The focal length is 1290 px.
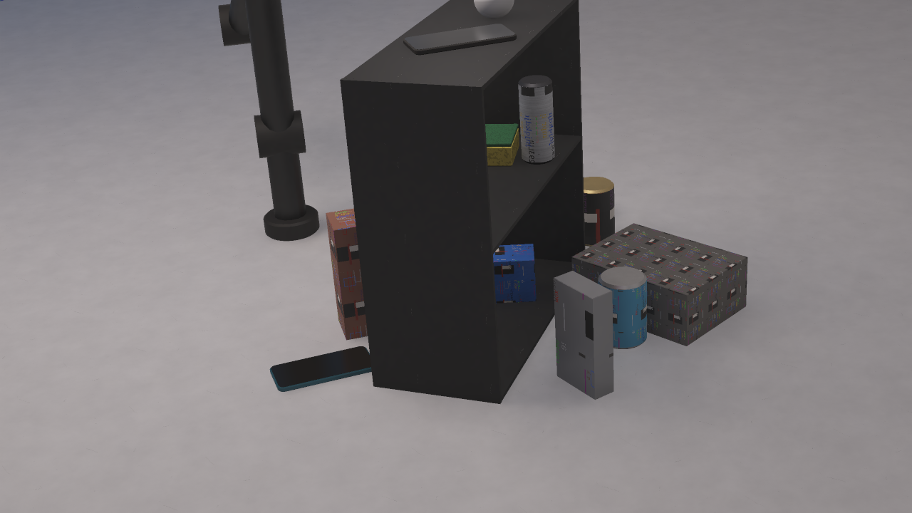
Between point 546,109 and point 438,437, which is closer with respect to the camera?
point 438,437

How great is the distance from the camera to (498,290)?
7.030 ft

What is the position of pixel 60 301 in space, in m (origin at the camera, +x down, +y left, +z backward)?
(0.079, 0.699, -2.286)

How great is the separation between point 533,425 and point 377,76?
53.3 centimetres

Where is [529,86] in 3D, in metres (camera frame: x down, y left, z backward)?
(-0.263, -0.114, -2.006)

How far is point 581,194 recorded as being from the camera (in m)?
2.214

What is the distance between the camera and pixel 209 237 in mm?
2494

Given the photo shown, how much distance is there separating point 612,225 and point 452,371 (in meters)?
0.581

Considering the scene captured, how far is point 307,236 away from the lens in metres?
2.463

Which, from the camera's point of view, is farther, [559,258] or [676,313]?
[559,258]

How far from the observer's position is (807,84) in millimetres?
3078

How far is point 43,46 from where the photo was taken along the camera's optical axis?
385.1cm

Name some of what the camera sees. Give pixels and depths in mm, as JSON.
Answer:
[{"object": "box", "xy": [584, 334], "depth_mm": 1846}]

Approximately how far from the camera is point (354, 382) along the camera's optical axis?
1.963 metres

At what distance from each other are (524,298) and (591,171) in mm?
601

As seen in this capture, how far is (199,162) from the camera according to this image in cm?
287.1

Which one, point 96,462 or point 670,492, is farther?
point 96,462

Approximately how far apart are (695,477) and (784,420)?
0.188m
